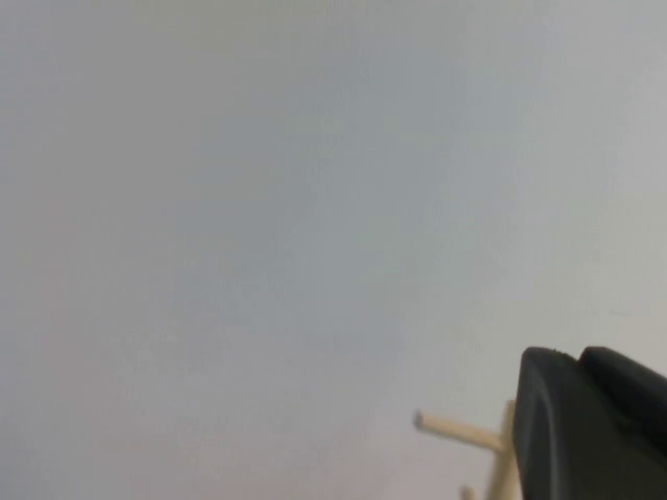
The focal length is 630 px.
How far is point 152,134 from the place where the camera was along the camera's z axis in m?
0.424

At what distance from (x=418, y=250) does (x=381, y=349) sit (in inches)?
3.01

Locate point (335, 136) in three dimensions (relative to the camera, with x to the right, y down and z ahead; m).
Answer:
(0.006, -0.081, 0.422)

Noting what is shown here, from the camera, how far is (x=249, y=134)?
423 millimetres

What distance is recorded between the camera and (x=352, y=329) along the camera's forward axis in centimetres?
45.0

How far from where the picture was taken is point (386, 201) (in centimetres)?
43.1

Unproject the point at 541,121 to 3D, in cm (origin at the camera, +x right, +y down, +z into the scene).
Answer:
(14.1, -9.0, 41.7)

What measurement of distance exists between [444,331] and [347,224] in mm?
104

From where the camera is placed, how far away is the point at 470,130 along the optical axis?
0.419 metres

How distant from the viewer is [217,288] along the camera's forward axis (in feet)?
1.462

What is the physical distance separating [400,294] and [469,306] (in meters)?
0.049

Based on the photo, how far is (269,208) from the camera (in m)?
0.433

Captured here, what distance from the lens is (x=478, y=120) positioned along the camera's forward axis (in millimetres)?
418

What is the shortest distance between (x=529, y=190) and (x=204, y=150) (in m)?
0.220

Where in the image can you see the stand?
(456, 427)
